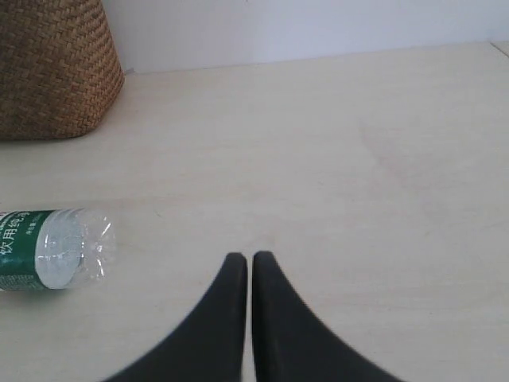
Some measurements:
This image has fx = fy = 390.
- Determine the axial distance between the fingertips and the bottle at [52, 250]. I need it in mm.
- 138 millimeters.
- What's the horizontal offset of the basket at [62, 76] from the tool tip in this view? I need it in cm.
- Left by 20.6 centimeters.
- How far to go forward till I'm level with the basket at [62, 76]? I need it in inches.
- 13.7 inches.
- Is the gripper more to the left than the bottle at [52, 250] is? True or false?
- False.
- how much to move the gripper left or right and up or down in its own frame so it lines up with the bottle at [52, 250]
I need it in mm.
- Left by 137 millimeters, down by 73 millimeters.
